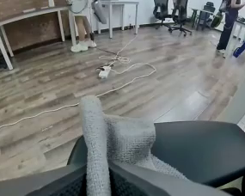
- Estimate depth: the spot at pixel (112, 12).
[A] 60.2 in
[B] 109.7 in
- B
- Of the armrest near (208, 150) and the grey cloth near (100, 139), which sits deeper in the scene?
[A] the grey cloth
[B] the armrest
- B
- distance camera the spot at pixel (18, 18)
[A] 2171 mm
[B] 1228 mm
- B
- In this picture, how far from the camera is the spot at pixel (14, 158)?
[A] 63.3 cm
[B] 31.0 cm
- A
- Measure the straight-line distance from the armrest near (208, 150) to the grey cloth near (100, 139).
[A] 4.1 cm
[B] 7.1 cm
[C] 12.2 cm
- C
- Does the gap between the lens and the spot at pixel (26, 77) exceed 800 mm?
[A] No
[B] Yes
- B
